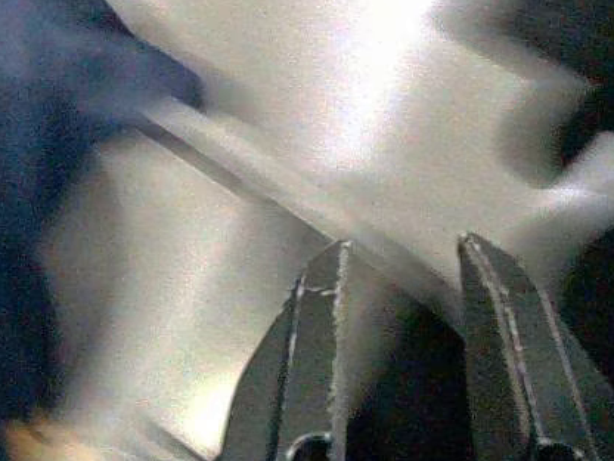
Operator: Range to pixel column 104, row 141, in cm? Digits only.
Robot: 21.8
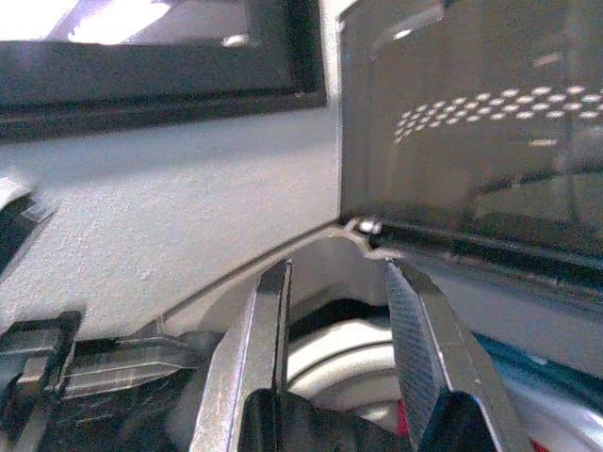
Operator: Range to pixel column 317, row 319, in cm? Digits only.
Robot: 46.4
